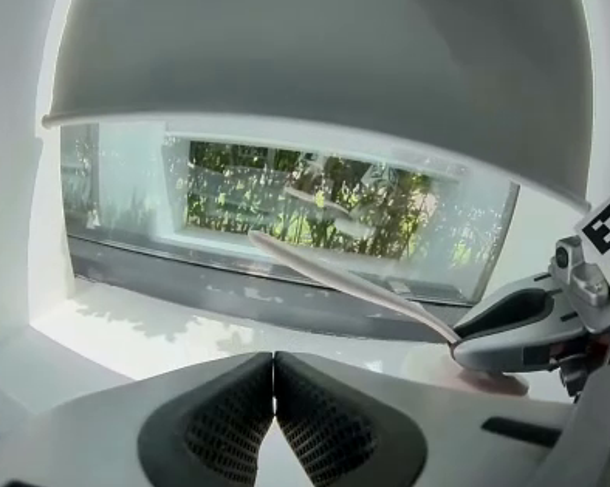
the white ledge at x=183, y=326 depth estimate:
330 mm
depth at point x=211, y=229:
610 mm
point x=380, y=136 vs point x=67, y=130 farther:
point x=67, y=130
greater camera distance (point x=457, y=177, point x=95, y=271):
point x=457, y=177
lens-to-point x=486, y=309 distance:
180 mm
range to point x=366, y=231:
579 mm
